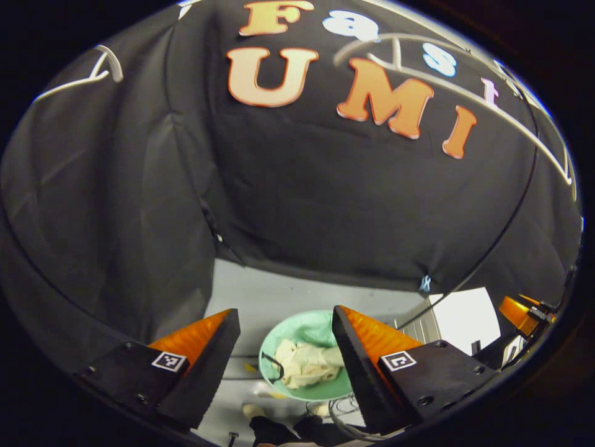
### At what distance from the camera does the round green laundry hamper seen at [274, 338] appear?
548mm

### the spot at [418, 311] further than 300mm from cam
Reply YES or NO.
YES

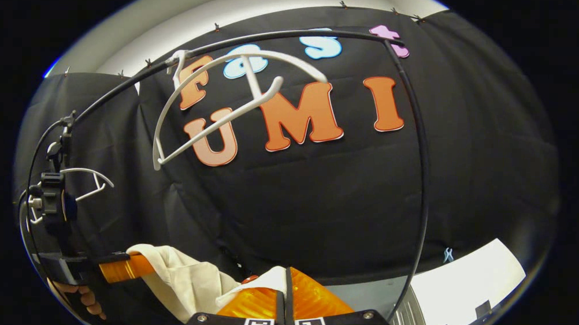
### At what distance from the camera does the spot at [176, 214] appear?
912mm

### the spot at [303, 58] further than 1800mm from cam
Reply YES or NO.
NO

